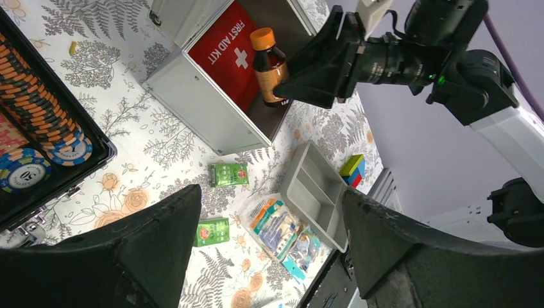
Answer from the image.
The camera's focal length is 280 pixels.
From the wrist camera view, is the green box at x=214, y=228 on the gripper's left side?
[a] No [b] Yes
b
Compute the distance from the fingertips to the orange-capped brown bottle at x=269, y=60.
[a] 241 mm [b] 740 mm [c] 422 mm
a
The red fabric at x=221, y=48: nearer than 800 mm to the end effector's fingertips?
[a] No [b] Yes
b
What's the forward offset of the green box at x=214, y=228 from the fingertips along the tool axis?
[a] 100 mm [b] 156 mm
a
